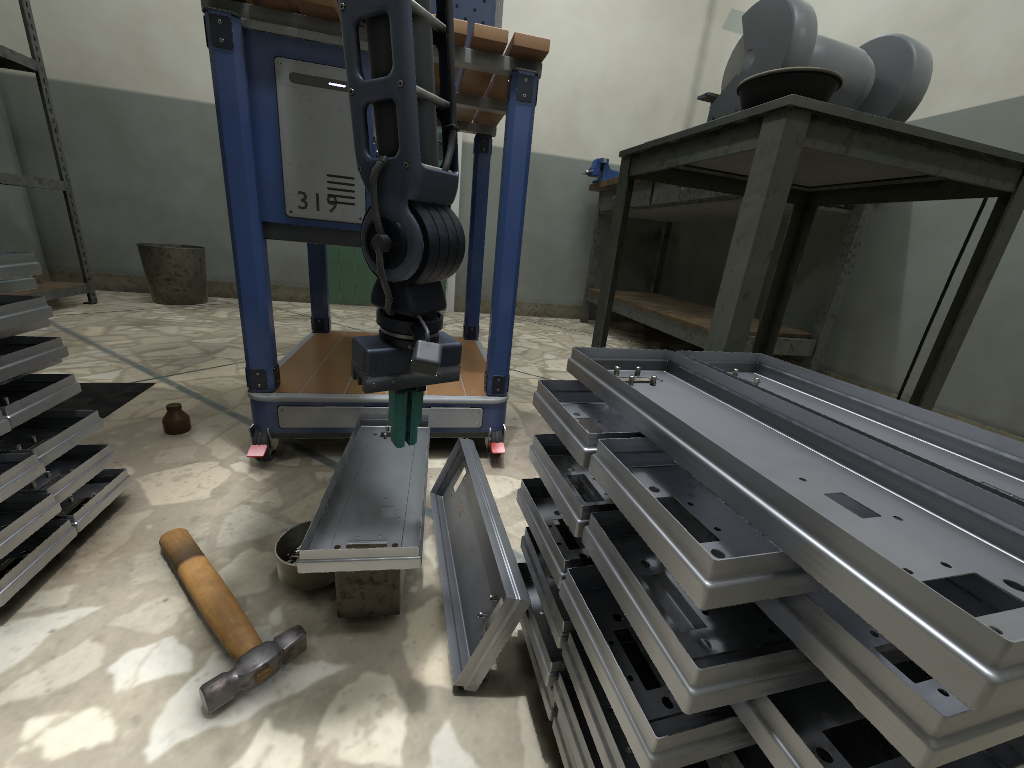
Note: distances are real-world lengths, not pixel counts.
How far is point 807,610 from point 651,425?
0.477ft

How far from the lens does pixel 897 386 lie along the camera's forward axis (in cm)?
153.9

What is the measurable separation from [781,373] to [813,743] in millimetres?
401

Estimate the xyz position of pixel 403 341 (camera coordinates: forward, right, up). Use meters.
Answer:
(0.423, -0.111, 0.043)

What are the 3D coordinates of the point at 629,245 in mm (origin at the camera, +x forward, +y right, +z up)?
(2993, 847, 998)

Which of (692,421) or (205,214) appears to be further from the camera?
(205,214)

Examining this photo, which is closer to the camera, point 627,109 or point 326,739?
point 326,739

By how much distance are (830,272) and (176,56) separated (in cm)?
338.0

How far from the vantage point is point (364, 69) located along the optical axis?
716 millimetres

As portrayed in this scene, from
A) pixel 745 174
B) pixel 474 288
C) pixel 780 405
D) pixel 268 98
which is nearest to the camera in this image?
pixel 780 405

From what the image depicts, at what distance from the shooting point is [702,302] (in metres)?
2.61

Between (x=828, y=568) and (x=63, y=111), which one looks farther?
(x=63, y=111)

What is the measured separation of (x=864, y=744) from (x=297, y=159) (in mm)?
1015

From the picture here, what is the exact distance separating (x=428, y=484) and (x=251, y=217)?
600 mm

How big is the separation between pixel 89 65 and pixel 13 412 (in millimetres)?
2730

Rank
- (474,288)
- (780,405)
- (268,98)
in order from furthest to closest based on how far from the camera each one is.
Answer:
1. (474,288)
2. (268,98)
3. (780,405)

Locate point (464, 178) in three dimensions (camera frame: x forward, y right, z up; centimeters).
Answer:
(263.1, -30.1, 130.2)

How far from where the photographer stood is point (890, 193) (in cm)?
90.7

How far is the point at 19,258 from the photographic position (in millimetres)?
567

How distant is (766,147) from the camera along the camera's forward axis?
0.57 metres

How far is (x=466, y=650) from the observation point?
0.53 metres

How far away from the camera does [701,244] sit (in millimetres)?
2632

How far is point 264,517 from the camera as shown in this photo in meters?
0.73
